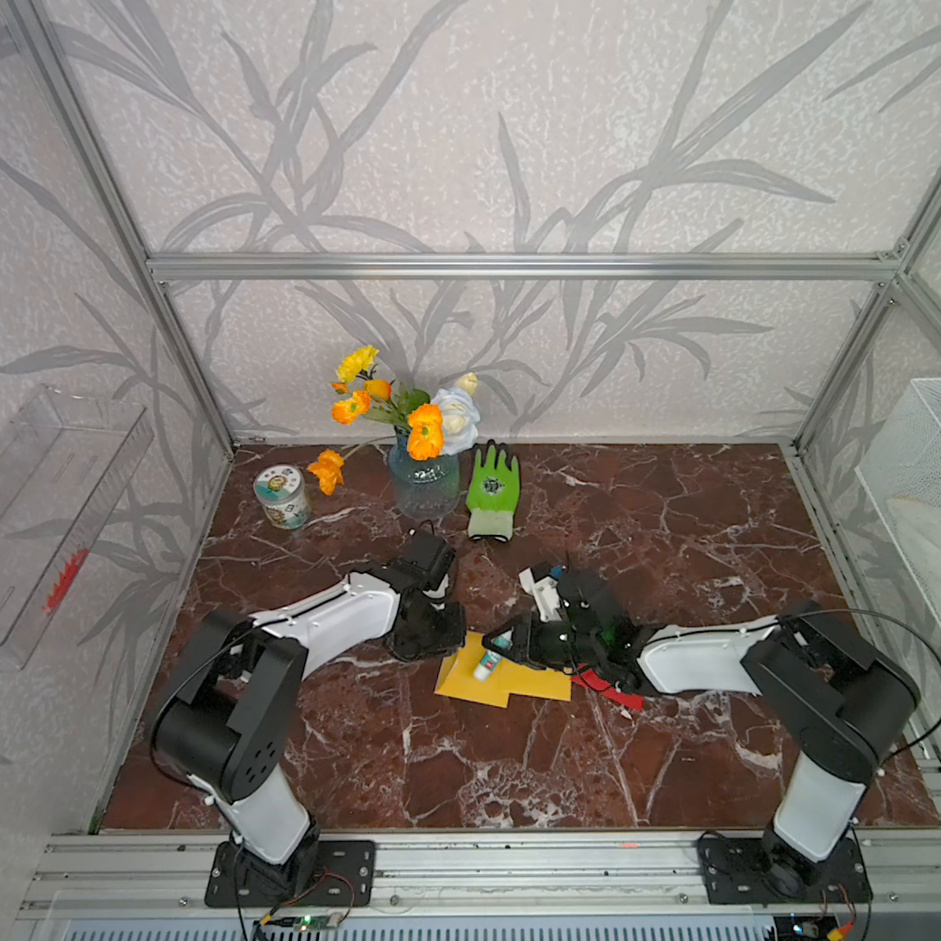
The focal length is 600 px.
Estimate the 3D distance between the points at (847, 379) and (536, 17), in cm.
79.9
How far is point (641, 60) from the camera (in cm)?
77.2
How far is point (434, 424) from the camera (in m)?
0.741
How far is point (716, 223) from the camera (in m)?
0.935
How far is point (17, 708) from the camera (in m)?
0.735
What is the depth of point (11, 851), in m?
0.724
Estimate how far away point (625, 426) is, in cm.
125.0
